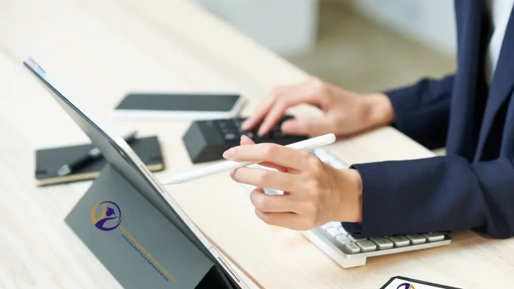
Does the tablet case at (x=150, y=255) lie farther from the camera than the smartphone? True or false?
false

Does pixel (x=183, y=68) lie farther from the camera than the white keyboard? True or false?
true

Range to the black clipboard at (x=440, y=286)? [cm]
roughly 84.8 cm

